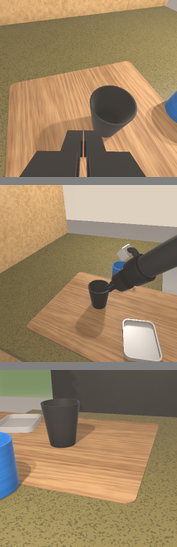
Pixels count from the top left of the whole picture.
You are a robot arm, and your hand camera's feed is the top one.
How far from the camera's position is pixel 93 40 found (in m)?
0.566

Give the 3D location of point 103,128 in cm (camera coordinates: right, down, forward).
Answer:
(2.8, 7.4, 23.9)

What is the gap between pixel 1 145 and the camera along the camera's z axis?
0.878 feet

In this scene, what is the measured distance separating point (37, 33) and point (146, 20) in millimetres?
604

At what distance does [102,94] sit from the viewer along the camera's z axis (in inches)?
10.82

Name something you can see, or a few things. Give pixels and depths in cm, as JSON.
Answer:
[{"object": "cup", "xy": [111, 109], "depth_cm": 31.0}]

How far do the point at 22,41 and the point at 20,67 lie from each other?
0.557 feet

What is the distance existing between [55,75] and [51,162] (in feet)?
1.210

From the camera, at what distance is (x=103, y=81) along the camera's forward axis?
405mm

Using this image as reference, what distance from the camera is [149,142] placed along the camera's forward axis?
29.4cm

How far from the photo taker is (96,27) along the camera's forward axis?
0.642 m

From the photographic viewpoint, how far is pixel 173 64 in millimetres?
487

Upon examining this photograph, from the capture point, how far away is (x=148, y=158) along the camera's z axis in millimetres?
273

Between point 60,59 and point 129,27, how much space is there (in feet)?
1.414

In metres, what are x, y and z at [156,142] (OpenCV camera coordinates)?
(0.153, 0.123, 0.295)
